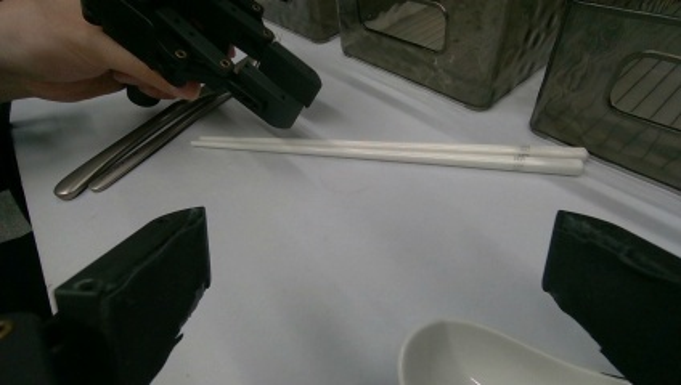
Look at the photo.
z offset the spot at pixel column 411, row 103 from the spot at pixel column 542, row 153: 0.051 m
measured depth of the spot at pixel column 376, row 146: 0.222 m
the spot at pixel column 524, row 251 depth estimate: 0.161 m
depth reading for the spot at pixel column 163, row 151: 0.253 m
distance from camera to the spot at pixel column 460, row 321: 0.126 m
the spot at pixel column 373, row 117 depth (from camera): 0.246 m
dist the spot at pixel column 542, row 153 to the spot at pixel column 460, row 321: 0.125 m
